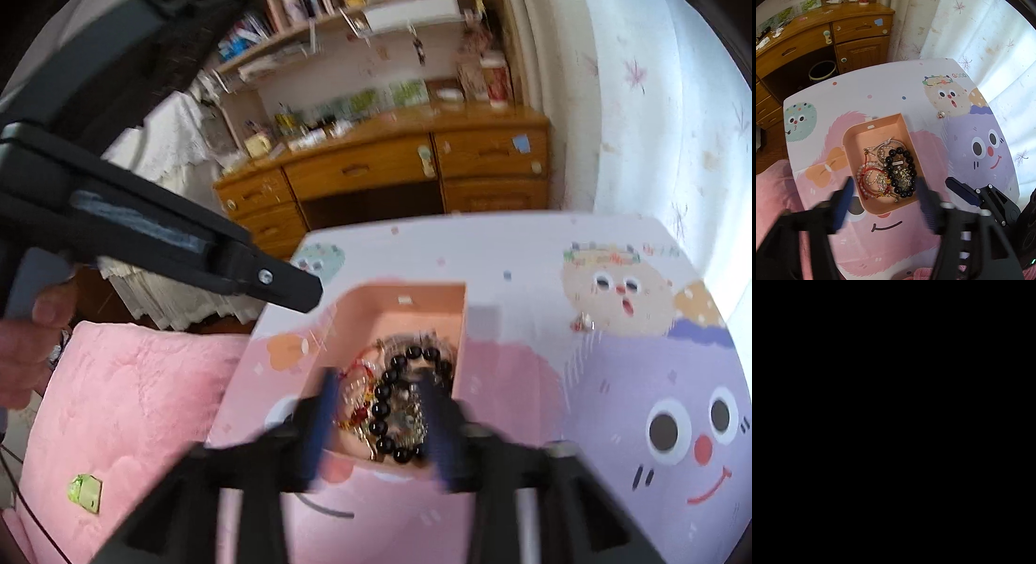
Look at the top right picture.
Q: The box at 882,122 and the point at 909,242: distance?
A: About 28.2cm
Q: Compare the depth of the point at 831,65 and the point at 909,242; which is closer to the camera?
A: The point at 909,242
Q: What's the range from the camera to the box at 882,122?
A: About 28.1cm
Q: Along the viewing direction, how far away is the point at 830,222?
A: About 6.3cm
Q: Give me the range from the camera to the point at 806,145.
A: About 26.0cm
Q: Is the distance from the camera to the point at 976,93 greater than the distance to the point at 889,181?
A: Yes
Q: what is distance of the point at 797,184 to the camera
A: About 22.9cm
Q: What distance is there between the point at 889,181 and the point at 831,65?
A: About 107.4cm
